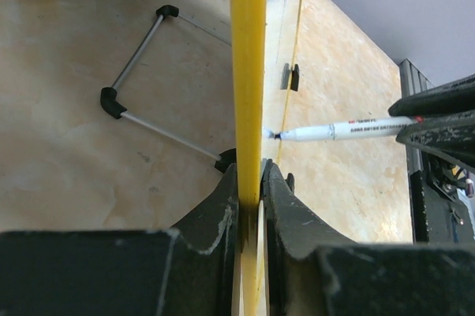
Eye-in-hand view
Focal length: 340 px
How much reach is still needed along the approach axis to get level with the white marker at pixel (353, 129)? No need to be exact. Don't use digits.
Three centimetres.
Gripper pointing at the white marker at pixel (353, 129) with under 3.1 centimetres of offset from its axis?
No.
